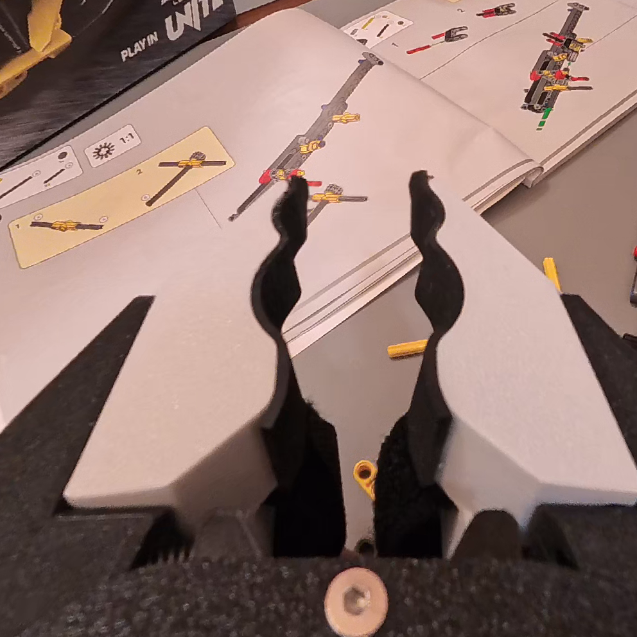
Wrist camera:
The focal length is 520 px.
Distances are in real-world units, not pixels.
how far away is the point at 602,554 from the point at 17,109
341 millimeters
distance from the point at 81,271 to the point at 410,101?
191 millimeters
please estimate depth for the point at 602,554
59 millimeters
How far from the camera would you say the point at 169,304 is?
96 millimeters
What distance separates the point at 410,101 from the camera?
272 millimeters
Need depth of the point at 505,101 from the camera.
280 millimeters
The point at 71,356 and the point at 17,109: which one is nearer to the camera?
the point at 71,356
